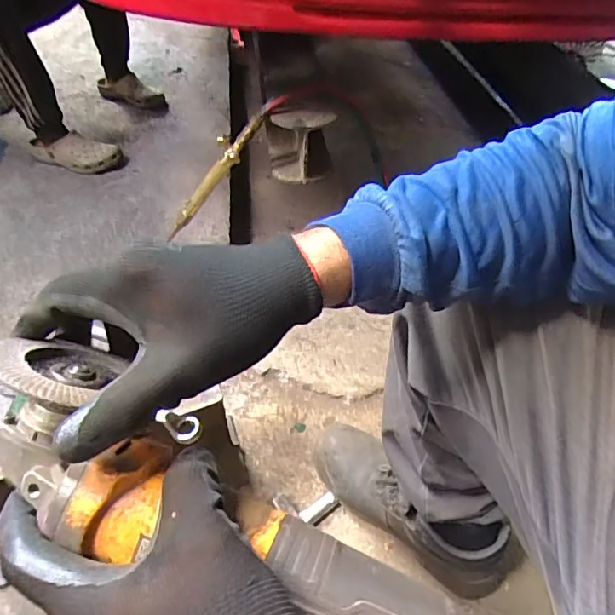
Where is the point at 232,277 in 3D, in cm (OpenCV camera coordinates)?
(-4.2, -1.7, 27.8)

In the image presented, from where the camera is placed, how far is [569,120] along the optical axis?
33.1 cm

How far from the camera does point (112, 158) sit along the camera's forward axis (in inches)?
51.44

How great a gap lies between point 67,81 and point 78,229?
0.837m

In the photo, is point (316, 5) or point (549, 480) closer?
point (549, 480)

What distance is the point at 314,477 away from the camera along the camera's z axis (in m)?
0.801

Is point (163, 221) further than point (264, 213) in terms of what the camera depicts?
No

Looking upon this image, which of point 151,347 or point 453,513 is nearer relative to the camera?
point 151,347

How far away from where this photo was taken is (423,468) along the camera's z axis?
0.557 meters

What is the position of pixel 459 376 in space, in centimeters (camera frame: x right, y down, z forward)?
(14.0, 6.3, 45.1)

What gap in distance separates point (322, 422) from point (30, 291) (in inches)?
26.06

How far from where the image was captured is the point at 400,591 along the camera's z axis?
0.832ft

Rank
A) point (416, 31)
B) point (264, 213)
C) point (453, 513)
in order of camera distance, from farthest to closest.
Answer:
point (264, 213) → point (416, 31) → point (453, 513)

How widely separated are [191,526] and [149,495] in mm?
47

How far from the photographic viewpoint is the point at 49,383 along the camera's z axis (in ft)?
0.829

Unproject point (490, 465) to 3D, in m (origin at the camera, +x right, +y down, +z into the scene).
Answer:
(0.175, 0.150, 0.471)

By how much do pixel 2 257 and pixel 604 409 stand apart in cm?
117.0

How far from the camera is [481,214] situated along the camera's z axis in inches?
12.30

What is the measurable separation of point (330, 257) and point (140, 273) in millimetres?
106

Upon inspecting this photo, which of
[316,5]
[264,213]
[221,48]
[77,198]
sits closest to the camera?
[316,5]

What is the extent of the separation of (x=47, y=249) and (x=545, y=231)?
109.9 cm

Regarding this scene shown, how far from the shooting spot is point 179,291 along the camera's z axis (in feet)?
0.870

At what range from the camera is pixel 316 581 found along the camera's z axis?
0.246m
